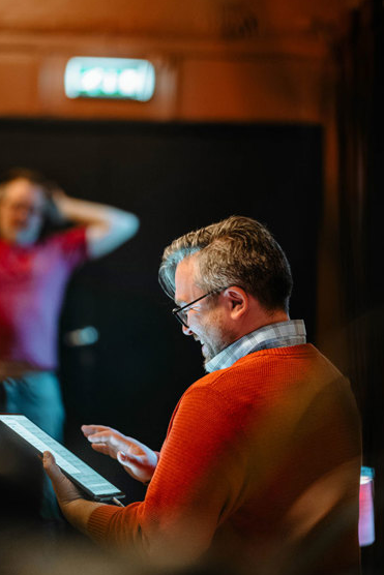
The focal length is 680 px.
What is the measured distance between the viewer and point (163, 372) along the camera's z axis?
12.1 feet

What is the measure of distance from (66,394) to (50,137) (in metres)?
1.42

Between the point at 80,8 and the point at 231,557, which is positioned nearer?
the point at 231,557

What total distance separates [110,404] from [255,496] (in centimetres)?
251

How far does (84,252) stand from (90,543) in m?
1.45

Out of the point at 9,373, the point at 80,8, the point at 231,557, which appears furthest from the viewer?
the point at 80,8

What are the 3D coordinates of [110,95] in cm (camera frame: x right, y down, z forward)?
(-45, -106, 373)

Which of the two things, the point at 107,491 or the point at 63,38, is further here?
the point at 63,38

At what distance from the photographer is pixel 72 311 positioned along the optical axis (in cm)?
374

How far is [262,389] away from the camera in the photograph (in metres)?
1.26

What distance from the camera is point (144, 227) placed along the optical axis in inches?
146

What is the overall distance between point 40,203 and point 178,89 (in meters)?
0.98

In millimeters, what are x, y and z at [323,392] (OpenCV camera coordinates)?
(261, 209, 1358)

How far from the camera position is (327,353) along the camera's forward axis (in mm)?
3484

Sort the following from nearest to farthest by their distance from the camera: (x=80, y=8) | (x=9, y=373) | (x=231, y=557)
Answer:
(x=231, y=557)
(x=9, y=373)
(x=80, y=8)

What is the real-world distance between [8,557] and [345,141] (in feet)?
8.19

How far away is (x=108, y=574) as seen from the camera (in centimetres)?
166

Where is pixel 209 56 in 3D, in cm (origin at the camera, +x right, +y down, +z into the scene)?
(10, -126, 369)

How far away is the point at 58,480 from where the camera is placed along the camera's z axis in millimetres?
1449

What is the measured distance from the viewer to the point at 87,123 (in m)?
3.72

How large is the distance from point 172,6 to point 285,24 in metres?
0.62

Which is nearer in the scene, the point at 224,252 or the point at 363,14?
the point at 224,252

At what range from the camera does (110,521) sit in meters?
1.32
